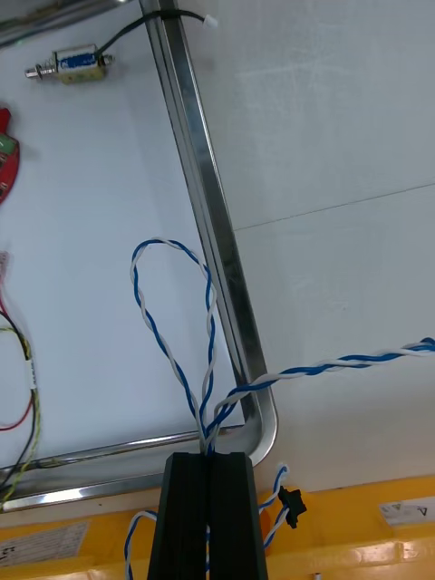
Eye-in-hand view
Estimate the distance from the camera to the spot at pixel (31,163). (in cm) Tell me briefly.
25.1 cm, roughly.
Can you tell if the spot at pixel (294,216) is more than 20 cm away from the camera? True or false?
True.
Does the photo show a metal tray? True or false?
True.
